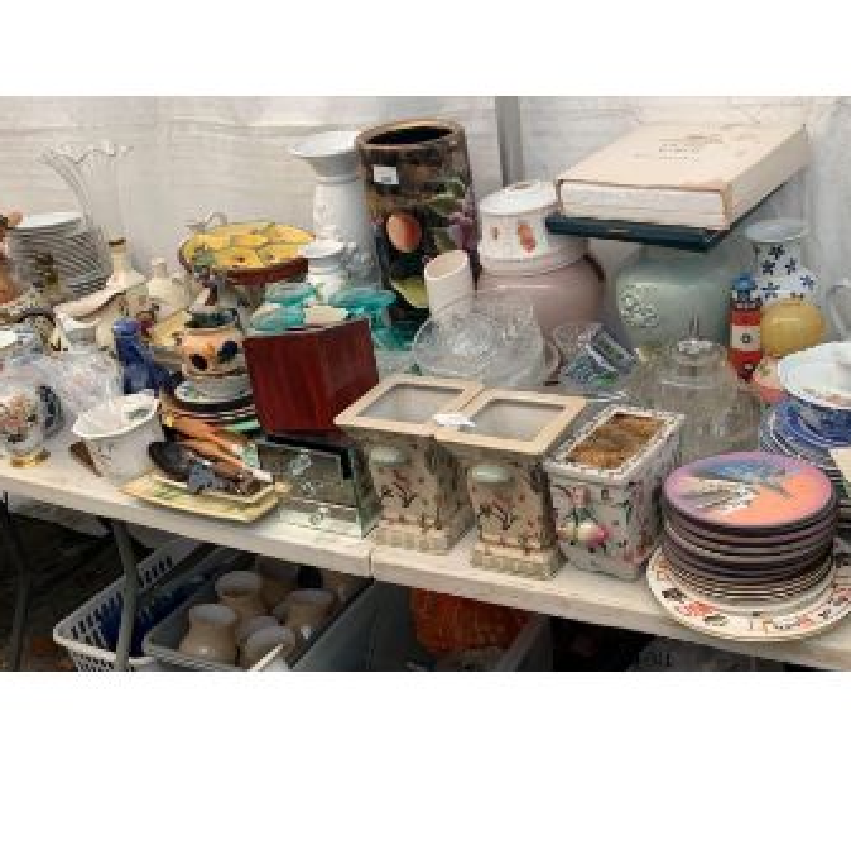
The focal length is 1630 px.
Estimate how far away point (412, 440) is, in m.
2.811
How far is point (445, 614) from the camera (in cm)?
344.4
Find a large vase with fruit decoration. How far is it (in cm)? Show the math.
Position in the image: (417, 203)
Endpoints: (417, 119), (417, 321)
Apparent size = 321 − 119 = 202 px
True size ≈ 40.4 cm
Distance from the camera = focal length × true size / apparent size = 1630 × 40.4 / 202 = 326.0 cm
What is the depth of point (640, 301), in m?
3.093
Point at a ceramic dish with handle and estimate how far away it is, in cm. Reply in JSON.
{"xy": [849, 380], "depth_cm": 278.8}
